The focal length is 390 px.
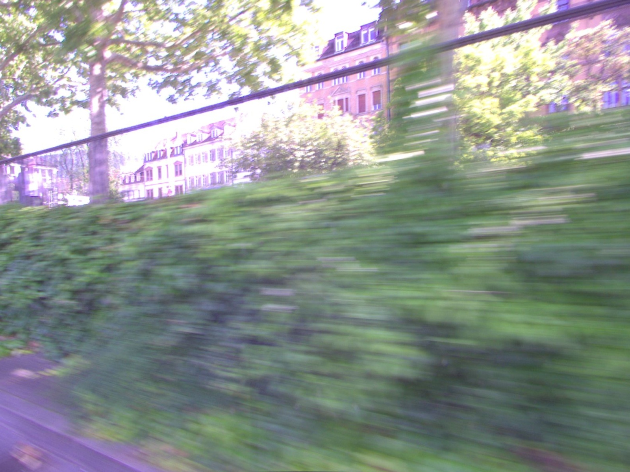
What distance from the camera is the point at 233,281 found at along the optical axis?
273 cm

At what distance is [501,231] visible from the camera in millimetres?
2171

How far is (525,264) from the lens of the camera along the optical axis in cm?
200

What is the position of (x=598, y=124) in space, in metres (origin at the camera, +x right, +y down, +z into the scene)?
(1.61, -0.61, 2.28)

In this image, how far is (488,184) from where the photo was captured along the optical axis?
7.66 feet

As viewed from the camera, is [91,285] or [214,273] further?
[91,285]

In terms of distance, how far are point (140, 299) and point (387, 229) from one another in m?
2.27

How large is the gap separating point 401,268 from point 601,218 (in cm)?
99

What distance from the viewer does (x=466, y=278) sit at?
2101 millimetres

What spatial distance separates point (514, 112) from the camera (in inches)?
101

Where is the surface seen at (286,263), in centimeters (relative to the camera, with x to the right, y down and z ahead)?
(-19, 18, 252)

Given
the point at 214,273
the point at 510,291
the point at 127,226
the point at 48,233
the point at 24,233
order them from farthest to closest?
the point at 24,233 → the point at 48,233 → the point at 127,226 → the point at 214,273 → the point at 510,291

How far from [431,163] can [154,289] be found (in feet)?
8.46

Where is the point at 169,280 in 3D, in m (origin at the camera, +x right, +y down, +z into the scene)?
(-1.15, 0.34, 3.01)

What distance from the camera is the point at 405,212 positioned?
224 cm

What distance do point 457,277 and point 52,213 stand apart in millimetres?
4949

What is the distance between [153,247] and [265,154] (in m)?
1.24

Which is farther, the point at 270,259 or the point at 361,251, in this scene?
the point at 270,259

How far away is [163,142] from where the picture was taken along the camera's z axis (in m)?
4.12

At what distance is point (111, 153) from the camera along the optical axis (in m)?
4.59

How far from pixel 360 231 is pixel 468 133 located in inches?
45.4

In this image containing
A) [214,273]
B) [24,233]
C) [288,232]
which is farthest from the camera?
[24,233]

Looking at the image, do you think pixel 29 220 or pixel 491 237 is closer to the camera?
pixel 491 237
